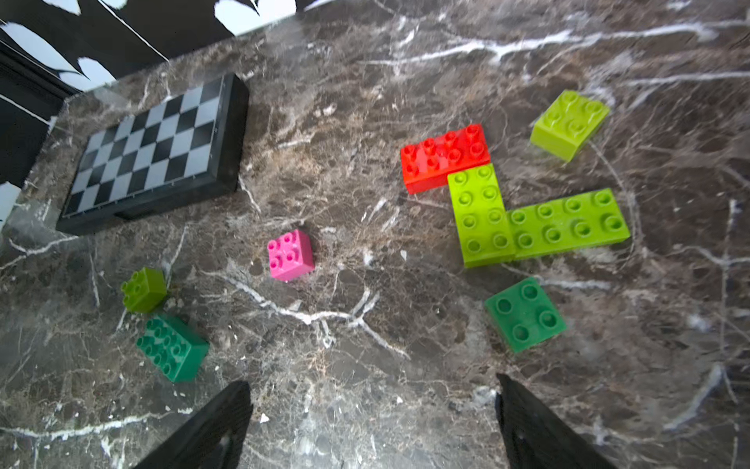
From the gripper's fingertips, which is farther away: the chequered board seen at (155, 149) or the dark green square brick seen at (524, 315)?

The chequered board.

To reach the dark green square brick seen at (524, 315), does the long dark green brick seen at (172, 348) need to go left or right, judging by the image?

Right.

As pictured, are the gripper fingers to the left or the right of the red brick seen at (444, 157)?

Left.

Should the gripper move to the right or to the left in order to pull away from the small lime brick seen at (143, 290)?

Right.

